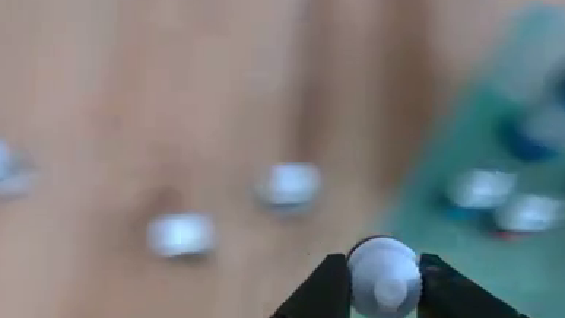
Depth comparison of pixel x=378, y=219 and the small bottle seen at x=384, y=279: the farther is pixel x=378, y=219.
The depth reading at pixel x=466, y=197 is 23.9 cm.
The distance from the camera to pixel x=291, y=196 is 22.9 cm.
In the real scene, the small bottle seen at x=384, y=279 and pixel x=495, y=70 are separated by 24.4 cm, point to point.
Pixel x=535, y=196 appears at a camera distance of 26.3 cm.
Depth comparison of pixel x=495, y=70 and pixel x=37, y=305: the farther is pixel x=495, y=70.
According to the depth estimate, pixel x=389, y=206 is 25.6 cm from the camera.
